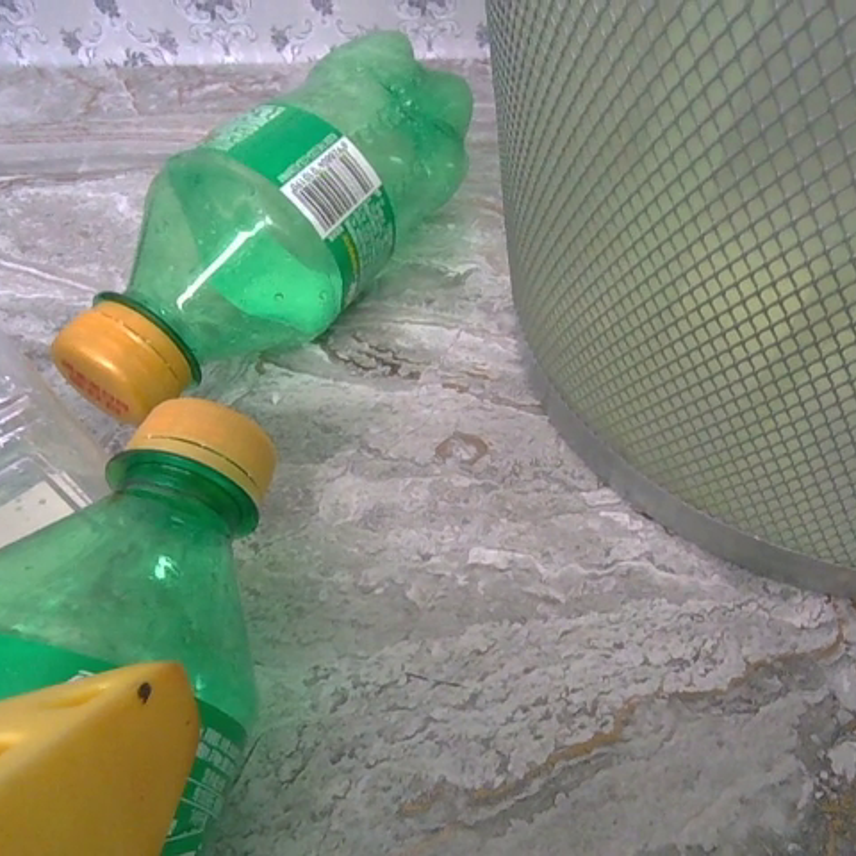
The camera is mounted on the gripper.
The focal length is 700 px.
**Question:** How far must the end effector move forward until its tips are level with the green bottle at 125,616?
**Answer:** 0.014 metres

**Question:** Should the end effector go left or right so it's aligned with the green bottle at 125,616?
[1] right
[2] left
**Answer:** 2

